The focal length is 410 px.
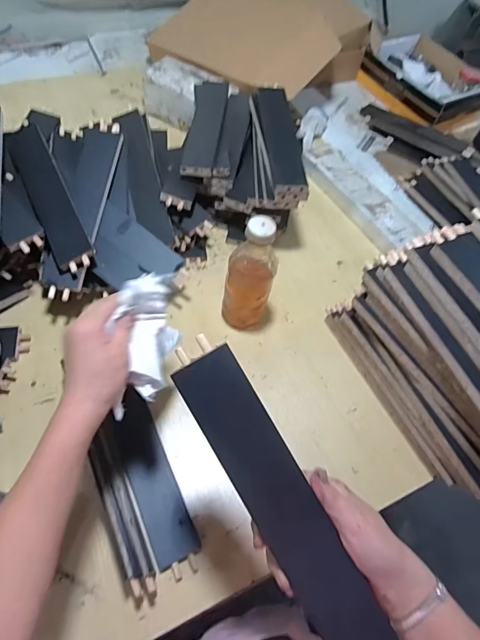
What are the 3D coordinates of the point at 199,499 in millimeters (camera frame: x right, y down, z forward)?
(-53, 233, 540)

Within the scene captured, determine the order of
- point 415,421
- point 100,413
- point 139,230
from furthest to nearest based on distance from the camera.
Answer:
point 139,230, point 415,421, point 100,413

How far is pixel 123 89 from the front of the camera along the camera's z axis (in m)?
1.023

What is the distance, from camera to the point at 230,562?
0.515 m

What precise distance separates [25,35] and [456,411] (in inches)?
54.01

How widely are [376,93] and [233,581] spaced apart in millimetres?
1221

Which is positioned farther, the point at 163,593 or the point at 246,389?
the point at 163,593

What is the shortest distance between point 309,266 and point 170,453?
1.436 ft

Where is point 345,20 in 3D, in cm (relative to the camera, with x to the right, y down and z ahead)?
(27.3, -78.0, 105.7)

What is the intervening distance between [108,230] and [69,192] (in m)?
0.085

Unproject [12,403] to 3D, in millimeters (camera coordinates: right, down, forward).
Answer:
(-323, 118, 584)

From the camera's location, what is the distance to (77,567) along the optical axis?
0.493 meters

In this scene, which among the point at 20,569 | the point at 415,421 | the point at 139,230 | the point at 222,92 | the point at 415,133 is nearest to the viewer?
the point at 20,569

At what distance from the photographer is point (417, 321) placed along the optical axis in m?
0.514

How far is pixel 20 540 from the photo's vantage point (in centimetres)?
31.1

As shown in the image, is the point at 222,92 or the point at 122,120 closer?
the point at 122,120

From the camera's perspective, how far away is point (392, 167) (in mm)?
1002

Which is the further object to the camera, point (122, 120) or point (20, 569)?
point (122, 120)

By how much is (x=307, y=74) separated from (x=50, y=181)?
64.7cm

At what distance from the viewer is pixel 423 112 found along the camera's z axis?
3.480 ft

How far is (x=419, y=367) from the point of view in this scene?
548 mm

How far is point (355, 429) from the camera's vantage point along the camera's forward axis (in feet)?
2.043

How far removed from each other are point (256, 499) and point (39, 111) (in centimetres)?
78.8
